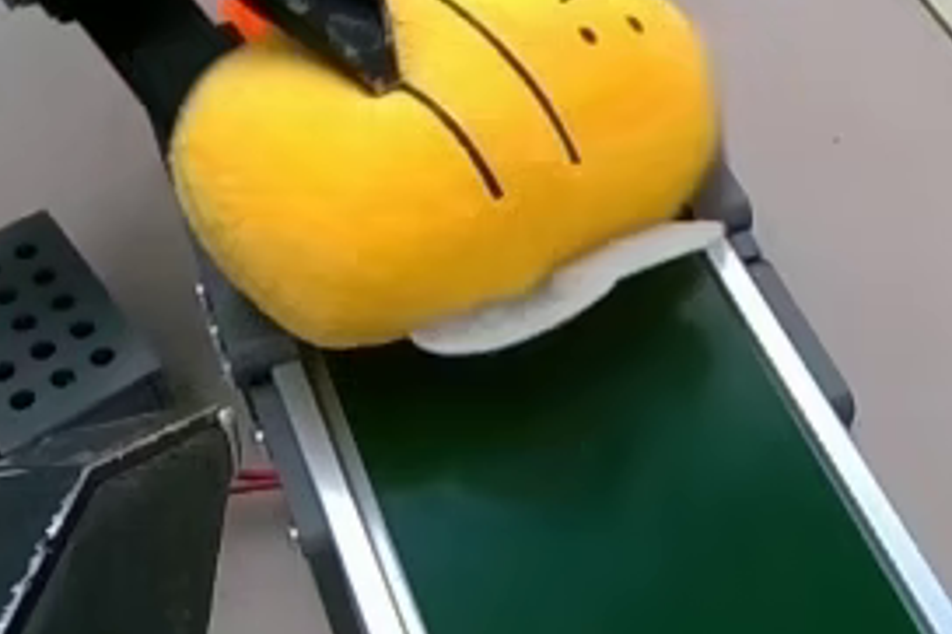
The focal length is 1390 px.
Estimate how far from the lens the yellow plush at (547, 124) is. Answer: Estimated at 24 cm.
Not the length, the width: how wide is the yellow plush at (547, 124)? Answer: roughly 5 cm
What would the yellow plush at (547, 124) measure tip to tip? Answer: 10 cm or so.
